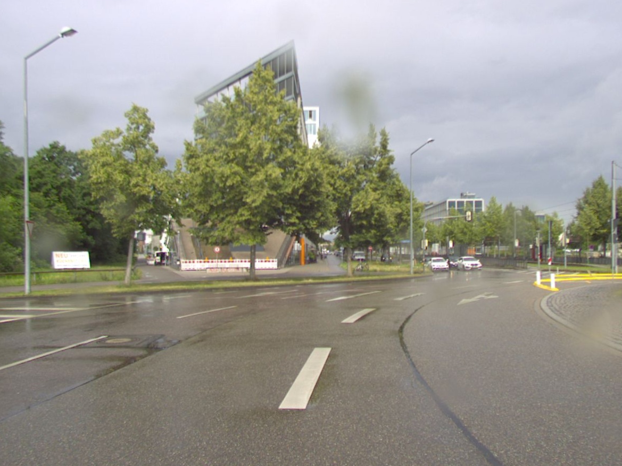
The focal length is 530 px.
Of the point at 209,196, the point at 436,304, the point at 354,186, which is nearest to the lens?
the point at 436,304

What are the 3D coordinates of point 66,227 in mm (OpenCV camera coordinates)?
(-27773, -634, 60018)

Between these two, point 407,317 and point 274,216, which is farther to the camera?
point 274,216

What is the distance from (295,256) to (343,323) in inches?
2471

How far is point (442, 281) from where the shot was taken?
180ft

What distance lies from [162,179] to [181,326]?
14.9 m

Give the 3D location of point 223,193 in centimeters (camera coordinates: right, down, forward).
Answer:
(-533, -230, 3214)

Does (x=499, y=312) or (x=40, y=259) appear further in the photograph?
(x=40, y=259)

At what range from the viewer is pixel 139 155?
25.4 meters

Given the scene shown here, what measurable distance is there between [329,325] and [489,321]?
3215 mm

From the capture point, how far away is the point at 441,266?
55.0 metres

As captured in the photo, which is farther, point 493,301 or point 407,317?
point 493,301

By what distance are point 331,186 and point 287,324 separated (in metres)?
26.5

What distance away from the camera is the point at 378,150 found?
39.1 m

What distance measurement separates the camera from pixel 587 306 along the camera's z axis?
12406 millimetres

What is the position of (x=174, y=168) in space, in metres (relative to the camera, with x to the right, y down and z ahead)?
(-7.28, -3.36, 28.41)

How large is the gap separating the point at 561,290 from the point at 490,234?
48.8m

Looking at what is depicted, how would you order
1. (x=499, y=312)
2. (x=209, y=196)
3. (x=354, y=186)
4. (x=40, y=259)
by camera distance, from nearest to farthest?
(x=499, y=312)
(x=209, y=196)
(x=354, y=186)
(x=40, y=259)

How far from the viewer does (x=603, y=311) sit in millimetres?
11255

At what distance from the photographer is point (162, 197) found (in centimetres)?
2578

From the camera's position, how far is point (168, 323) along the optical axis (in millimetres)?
11765

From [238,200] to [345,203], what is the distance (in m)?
10.2

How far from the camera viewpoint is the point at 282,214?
34591mm
